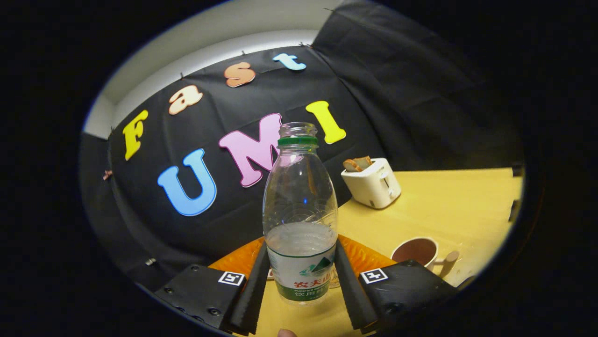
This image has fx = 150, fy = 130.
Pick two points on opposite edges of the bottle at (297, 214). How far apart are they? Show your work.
Actual size ≈ 5.6 cm
Edge pixels: (262, 214), (337, 214)
Size in the image = 337 − 262 = 75 px
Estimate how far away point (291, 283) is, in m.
0.10
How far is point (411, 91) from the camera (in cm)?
58.1
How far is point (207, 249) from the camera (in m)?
0.56
